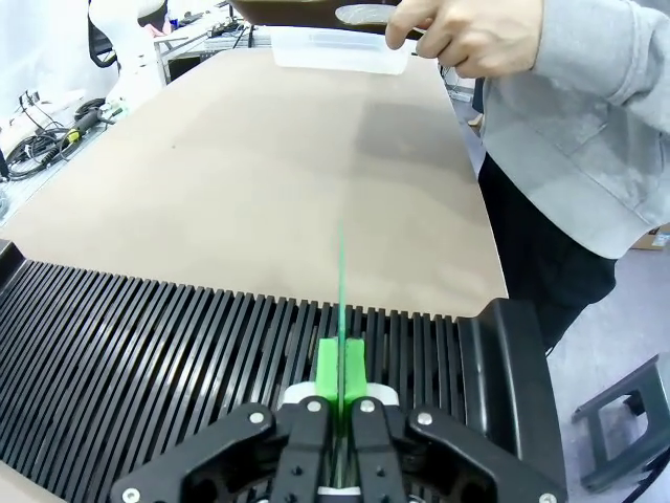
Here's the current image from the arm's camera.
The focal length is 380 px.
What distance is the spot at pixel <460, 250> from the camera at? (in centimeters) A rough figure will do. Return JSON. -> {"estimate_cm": 33}
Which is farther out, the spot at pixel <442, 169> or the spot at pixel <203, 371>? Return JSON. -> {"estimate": "spot at pixel <442, 169>"}
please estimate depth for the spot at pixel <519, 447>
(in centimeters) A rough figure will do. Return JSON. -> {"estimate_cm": 16}
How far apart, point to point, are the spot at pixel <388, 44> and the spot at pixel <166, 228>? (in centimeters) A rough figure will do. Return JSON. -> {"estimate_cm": 27}
